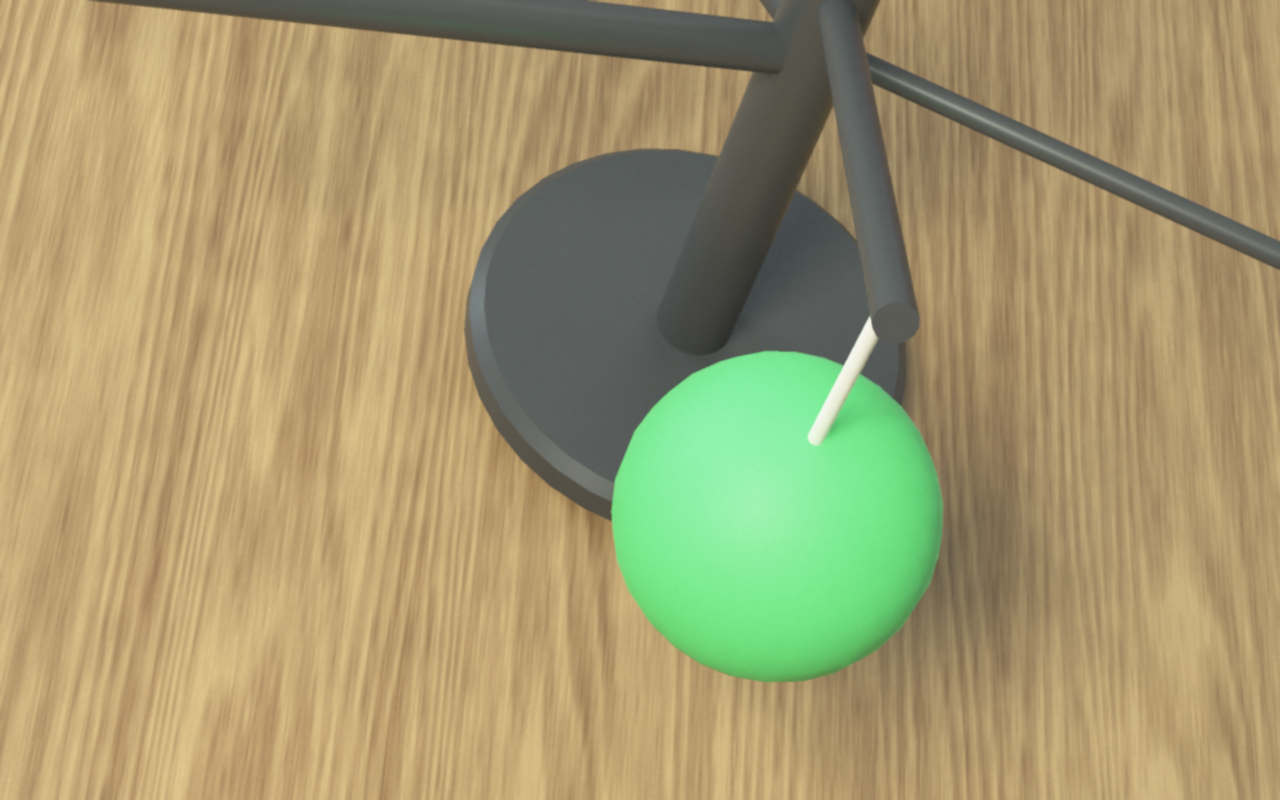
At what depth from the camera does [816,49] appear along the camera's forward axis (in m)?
0.554

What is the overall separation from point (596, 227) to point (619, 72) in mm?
63

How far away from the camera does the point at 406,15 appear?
1.708 ft

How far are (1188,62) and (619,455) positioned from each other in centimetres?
22.8

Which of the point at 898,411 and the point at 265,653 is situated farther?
the point at 265,653

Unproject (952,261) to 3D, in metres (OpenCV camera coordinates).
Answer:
(0.081, -0.036, 0.700)

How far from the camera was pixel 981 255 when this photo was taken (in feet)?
2.308

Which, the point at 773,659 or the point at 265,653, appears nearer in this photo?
the point at 773,659

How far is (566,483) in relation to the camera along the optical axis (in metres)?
0.630

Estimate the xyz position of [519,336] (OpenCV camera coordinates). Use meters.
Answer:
(-0.029, -0.015, 0.642)

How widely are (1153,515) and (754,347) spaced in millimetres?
109

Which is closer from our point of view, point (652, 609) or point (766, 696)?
point (652, 609)

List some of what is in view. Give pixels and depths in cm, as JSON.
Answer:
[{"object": "ball", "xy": [776, 519], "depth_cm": 48.2}]

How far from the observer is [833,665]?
50.2 cm

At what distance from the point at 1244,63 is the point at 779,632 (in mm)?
336

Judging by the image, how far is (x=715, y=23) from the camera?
553mm

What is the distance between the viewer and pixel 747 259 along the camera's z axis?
617 millimetres

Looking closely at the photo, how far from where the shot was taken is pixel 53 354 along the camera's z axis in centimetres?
62.8
